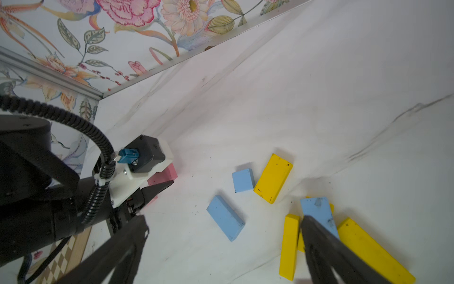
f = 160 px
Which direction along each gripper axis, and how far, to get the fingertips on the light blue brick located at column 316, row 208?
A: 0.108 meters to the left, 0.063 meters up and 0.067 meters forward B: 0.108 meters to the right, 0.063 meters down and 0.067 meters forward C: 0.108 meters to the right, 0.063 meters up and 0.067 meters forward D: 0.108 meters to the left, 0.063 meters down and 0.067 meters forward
B
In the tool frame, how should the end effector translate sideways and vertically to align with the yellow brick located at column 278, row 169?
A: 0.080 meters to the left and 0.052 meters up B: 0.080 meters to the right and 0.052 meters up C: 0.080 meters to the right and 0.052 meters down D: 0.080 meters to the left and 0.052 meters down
C
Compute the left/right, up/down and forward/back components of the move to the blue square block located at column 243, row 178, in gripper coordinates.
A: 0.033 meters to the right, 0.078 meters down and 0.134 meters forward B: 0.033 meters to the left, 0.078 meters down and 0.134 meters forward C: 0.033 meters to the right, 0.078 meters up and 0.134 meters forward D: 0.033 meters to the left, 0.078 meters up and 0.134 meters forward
A
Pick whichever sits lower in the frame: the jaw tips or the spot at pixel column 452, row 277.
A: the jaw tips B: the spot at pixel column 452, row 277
B
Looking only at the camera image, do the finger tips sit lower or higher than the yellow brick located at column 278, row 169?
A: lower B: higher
A
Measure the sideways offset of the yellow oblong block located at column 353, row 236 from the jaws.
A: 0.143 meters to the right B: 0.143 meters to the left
A
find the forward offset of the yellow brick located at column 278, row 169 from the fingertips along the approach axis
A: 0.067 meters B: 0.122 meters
B
